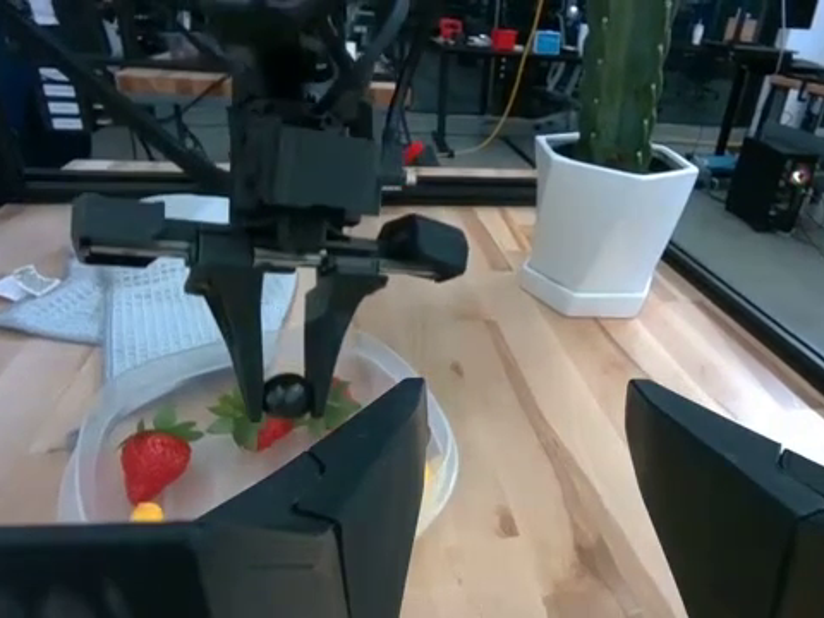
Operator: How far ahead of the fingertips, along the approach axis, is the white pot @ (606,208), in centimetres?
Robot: 33.7
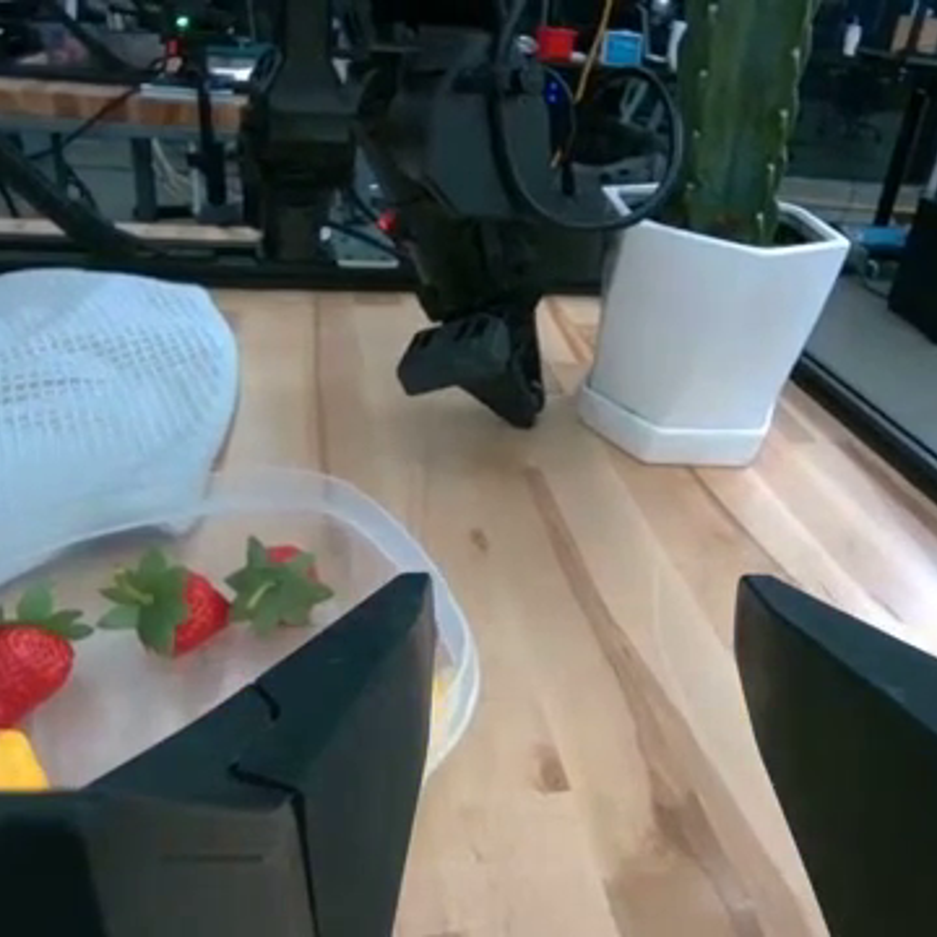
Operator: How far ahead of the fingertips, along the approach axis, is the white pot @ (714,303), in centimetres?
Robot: 33.8
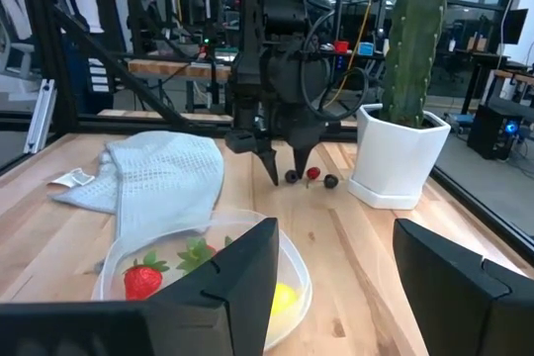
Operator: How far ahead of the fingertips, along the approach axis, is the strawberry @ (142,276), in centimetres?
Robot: 13.9
